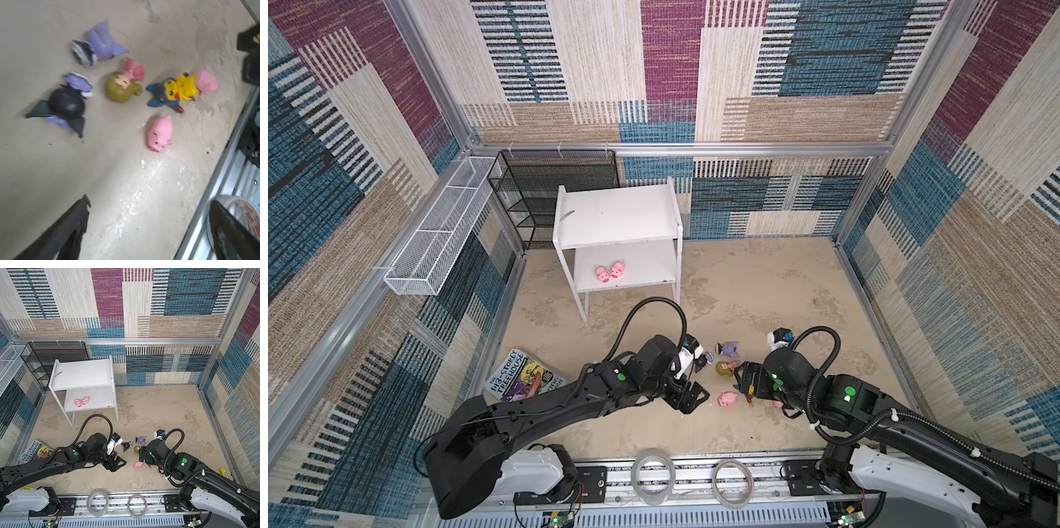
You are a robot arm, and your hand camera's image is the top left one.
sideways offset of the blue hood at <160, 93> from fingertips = Right 2 cm.
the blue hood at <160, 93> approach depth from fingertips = 15 cm.
